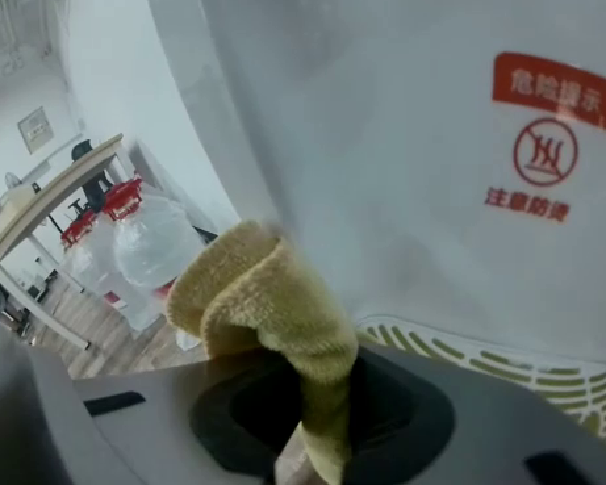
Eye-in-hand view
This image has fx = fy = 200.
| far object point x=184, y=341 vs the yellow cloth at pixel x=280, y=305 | Point x=184, y=341 |
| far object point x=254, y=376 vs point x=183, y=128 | Point x=183, y=128 |
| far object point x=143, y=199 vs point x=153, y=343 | Point x=153, y=343 |
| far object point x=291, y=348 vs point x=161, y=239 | Point x=161, y=239 |
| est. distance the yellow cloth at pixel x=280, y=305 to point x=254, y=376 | 3 centimeters |
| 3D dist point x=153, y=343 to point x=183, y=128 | 83 centimeters |
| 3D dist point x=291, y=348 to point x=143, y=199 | 65 centimeters |
